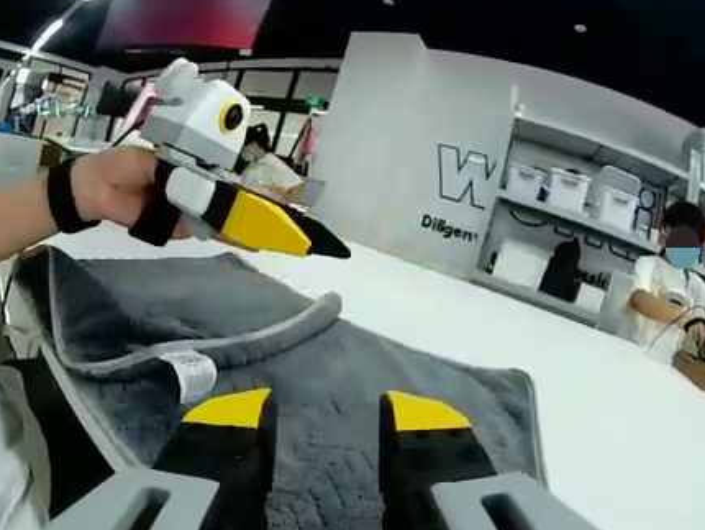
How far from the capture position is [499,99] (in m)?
2.562

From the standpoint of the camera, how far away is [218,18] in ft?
2.108

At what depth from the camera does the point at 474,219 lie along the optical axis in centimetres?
275.7

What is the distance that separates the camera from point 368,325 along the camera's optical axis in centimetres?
45.9

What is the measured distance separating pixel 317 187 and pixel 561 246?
6.361 feet

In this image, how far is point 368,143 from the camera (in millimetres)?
2943

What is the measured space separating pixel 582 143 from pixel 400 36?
1920 mm

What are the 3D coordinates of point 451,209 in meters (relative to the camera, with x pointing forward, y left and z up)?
(2.826, -0.845, 0.458)

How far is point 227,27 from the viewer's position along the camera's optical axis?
2.117ft

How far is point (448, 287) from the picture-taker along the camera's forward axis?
949mm

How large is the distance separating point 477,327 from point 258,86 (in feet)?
15.312

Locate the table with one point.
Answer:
(627, 432)

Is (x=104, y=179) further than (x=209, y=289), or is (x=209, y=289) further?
(x=209, y=289)

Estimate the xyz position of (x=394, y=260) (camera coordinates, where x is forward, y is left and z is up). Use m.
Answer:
(1.204, -0.146, 0.016)

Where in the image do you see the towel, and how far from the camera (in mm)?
(315, 351), 333 mm

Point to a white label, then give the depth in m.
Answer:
(194,373), 0.203 m

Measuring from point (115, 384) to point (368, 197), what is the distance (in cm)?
291.8

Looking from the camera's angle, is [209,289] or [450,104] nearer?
[209,289]

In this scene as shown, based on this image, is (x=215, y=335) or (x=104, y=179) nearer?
(x=104, y=179)

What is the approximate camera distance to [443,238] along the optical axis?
2.869 m
